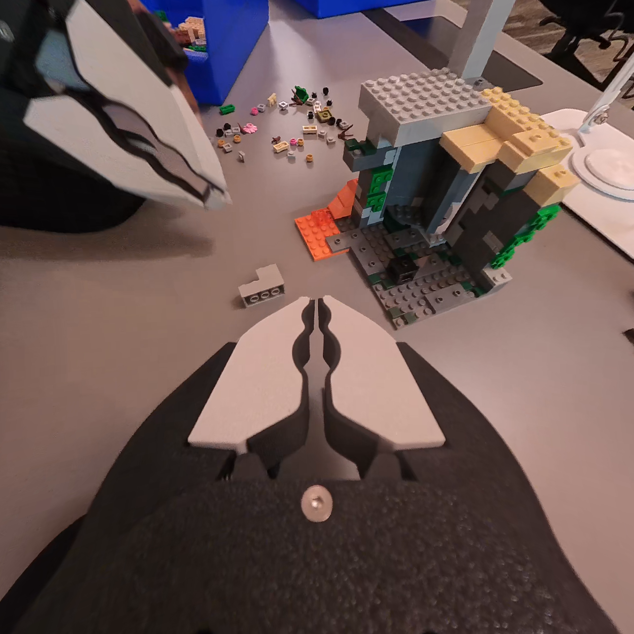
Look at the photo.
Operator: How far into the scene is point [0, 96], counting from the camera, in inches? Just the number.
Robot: 5.1
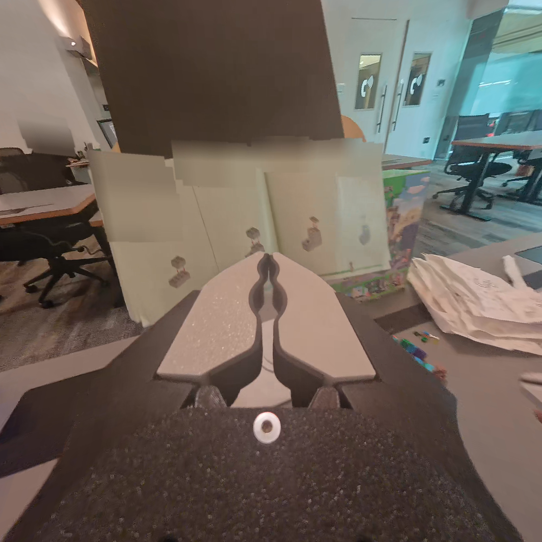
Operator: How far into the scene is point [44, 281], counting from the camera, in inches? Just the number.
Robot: 80.2
